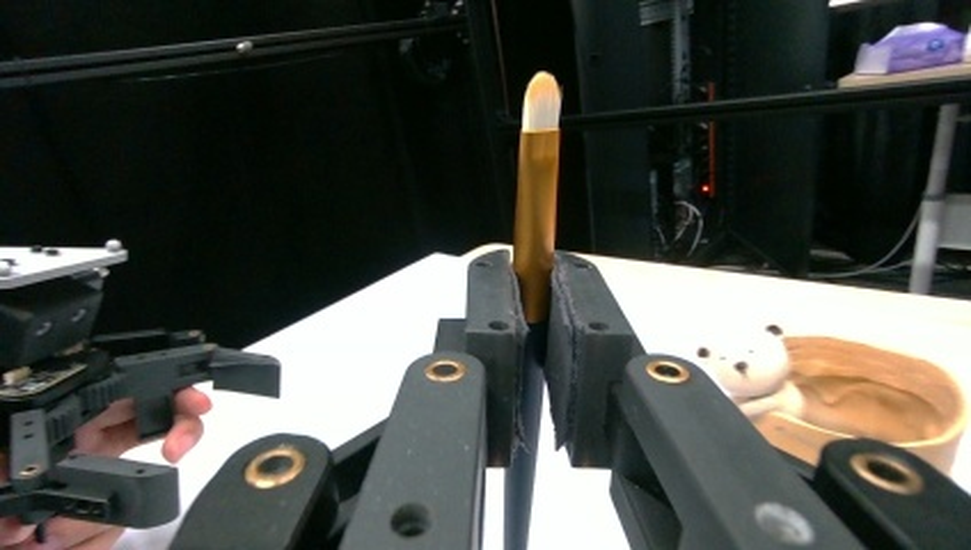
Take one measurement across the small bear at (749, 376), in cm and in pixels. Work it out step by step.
True size ≈ 3.0 cm
Endpoints: (736, 333), (760, 412)
Size in pixels = √((760 - 736)² + (412 - 333)²) = 83 px
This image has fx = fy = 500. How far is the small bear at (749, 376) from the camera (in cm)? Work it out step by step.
Depth = focal length · true size / size in pixels = 500 · 3.0 / 83 = 18.1 cm
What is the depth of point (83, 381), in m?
0.233
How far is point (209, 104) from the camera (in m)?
1.048
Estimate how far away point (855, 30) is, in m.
1.265
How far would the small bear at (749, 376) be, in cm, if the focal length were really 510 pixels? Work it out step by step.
Depth = focal length · true size / size in pixels = 510 · 3.0 / 83 = 18.4 cm
